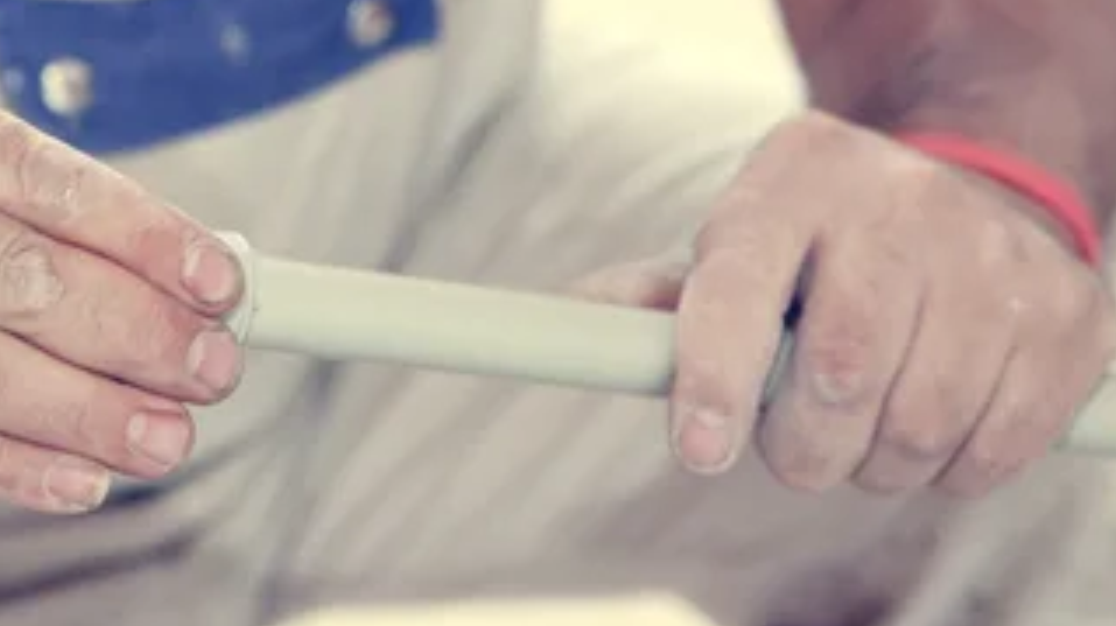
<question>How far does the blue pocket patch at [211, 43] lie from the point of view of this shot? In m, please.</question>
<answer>1.090 meters</answer>
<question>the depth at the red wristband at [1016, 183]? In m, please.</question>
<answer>1.045 meters</answer>
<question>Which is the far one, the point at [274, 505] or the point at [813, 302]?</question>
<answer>The point at [274, 505]</answer>
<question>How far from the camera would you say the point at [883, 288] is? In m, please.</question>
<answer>0.970 meters</answer>
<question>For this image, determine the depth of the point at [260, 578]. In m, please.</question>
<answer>1.218 meters</answer>
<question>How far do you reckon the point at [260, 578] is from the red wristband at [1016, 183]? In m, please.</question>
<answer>0.302 meters</answer>
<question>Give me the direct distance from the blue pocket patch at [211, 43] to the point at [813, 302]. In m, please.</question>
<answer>0.214 meters</answer>
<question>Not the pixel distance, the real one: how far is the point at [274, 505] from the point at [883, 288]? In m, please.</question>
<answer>0.295 meters</answer>
